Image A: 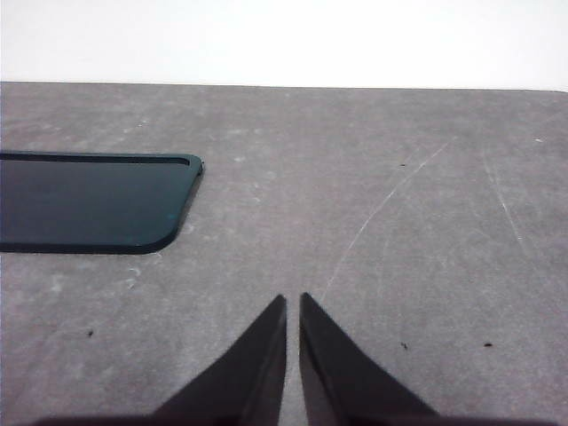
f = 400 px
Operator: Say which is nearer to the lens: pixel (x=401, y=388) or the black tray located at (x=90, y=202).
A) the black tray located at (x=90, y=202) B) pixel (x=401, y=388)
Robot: B)
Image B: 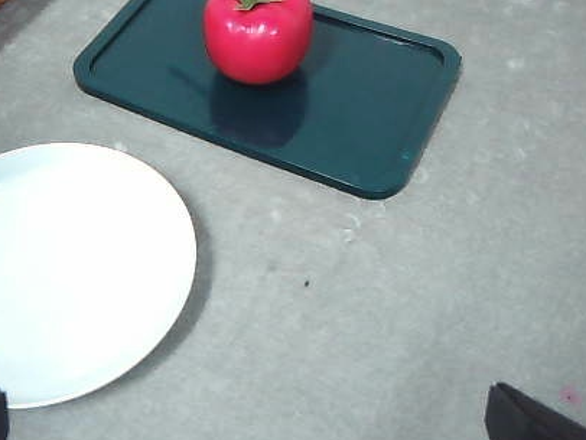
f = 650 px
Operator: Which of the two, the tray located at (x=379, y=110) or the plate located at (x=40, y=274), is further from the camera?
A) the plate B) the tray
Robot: B)
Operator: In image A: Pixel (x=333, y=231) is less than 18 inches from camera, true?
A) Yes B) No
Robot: A)
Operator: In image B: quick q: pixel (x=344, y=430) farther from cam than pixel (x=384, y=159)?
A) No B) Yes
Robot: A)
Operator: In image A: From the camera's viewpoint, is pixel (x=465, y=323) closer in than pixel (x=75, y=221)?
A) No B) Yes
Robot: B)
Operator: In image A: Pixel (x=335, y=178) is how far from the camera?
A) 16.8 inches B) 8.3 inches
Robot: A)
